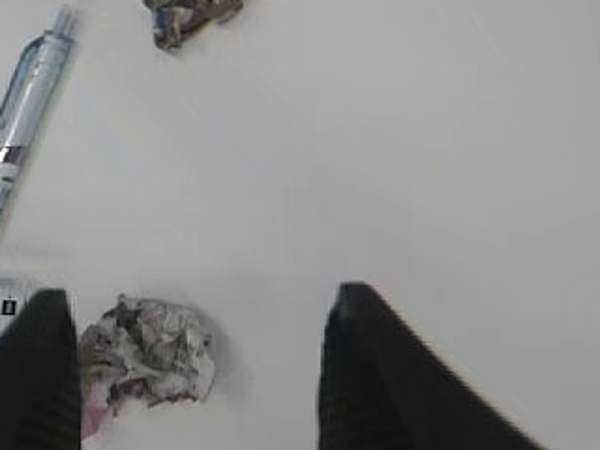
The spot at (203, 169) appears at a camera distance of 32.2 cm.
Depth-wise, the spot at (492, 72) exceeds the spot at (351, 434) by 21.3 cm.
From where the picture was taken, the spot at (398, 353) is about 10.1 cm away.
The distance between the lens and the spot at (482, 85) is 31.9 cm.
Relative to the camera, the spot at (353, 420) sits at a depth of 10.4 cm.
